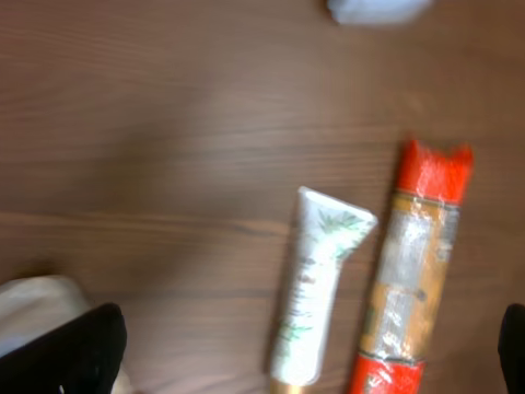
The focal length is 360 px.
Q: If I want a cropped picture showing the white Pantene tube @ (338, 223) without the long orange spaghetti packet @ (434, 174), should I cut from the left or right side? Return JSON.
A: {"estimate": "right"}
Q: Which side of the white Pantene tube, right or left as the camera sees it, would you poke so that it slides closer to the long orange spaghetti packet @ (434, 174)? Return JSON.
A: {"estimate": "left"}
